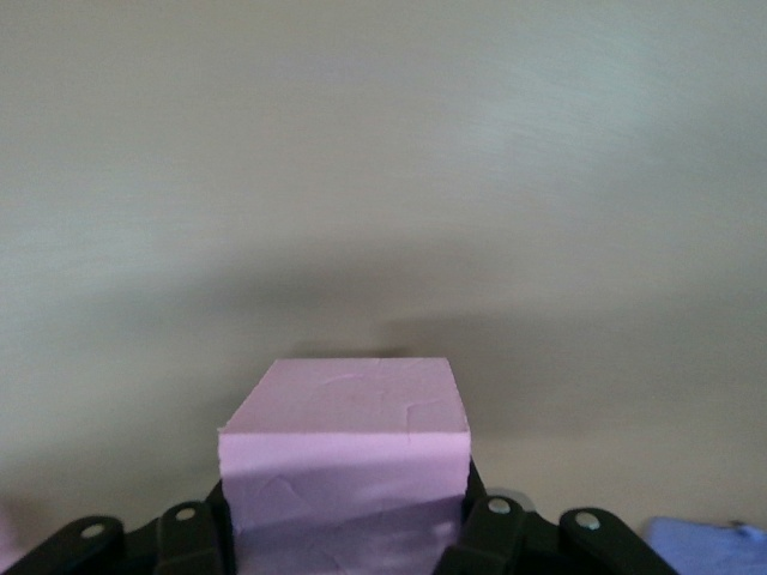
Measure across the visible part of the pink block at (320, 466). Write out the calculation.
Real size: about 6.1 cm
Edges: (221, 466), (467, 466)
Size in the image = 467 - 221 = 246 px
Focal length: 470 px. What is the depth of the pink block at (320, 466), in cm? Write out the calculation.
Depth = focal length * real size / size in the image = 470 * 6.1 / 246 = 11.7 cm
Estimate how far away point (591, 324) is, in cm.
20.8
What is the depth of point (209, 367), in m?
0.226
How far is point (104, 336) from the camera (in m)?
0.228
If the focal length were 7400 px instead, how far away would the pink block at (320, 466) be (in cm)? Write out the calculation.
Depth = focal length * real size / size in the image = 7400 * 6.1 / 246 = 183.5 cm
